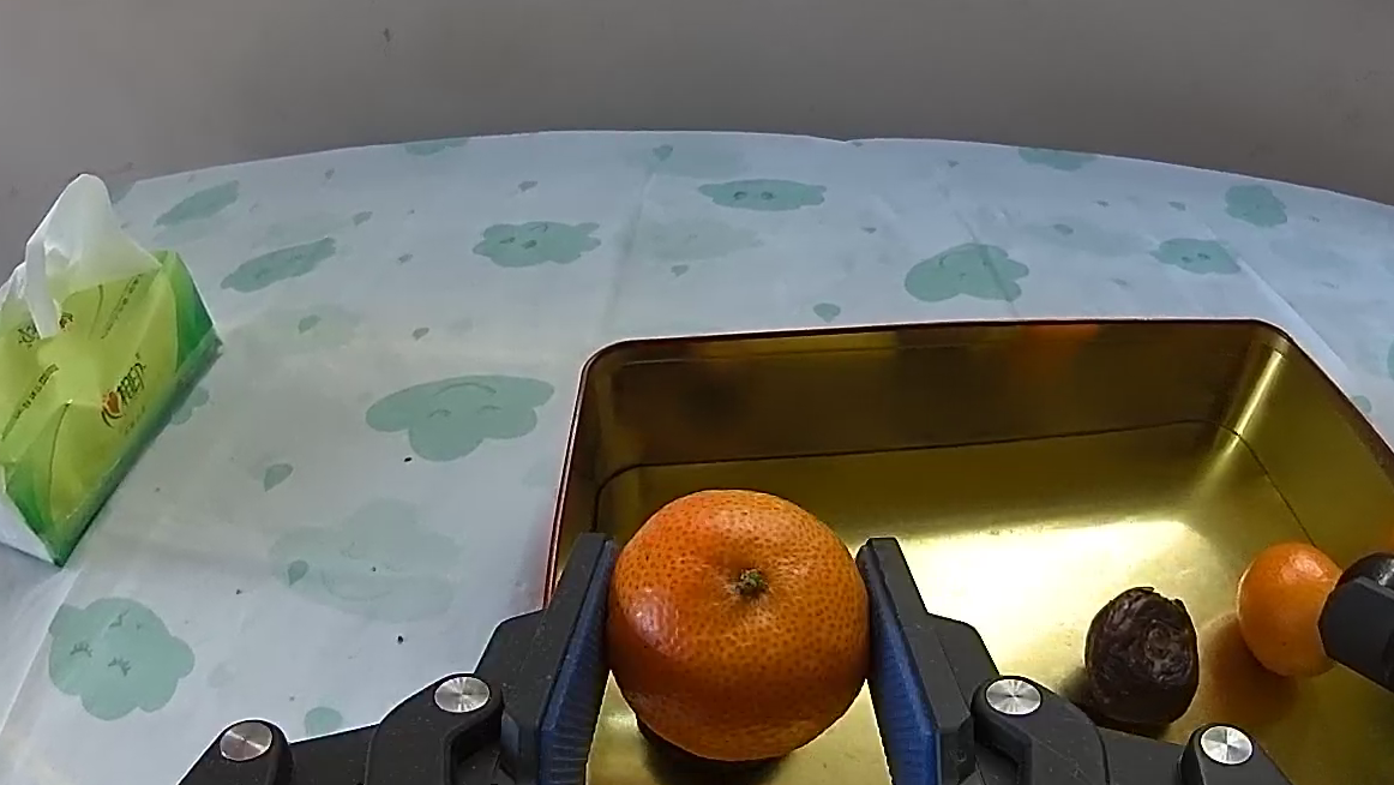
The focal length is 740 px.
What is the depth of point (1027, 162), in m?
0.435
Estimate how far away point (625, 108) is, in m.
0.574
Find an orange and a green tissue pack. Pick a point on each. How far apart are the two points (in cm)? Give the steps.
Orange: pixel (740, 613), depth ≈ 9.5 cm
Green tissue pack: pixel (120, 316), depth ≈ 21.6 cm
Gap in the image plane ≈ 24.8 cm
Depth gap = 21.6 - 9.5 = 12.1 cm
Distance = √(gap in the image plane² + depth gap²) = √(24.8² + 12.1²) = 27.6 cm
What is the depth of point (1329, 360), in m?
0.274
